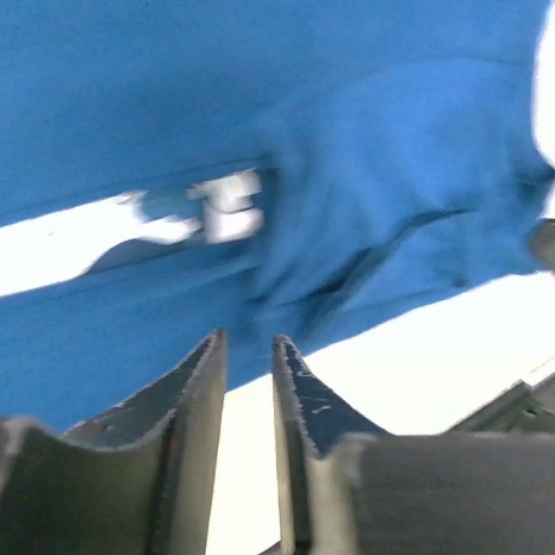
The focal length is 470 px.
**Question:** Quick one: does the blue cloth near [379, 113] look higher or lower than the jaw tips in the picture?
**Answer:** Higher.

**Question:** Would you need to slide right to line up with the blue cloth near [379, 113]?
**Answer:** Yes.

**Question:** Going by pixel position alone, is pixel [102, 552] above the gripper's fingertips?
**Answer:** No.

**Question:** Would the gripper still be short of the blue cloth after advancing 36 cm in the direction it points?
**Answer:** No.

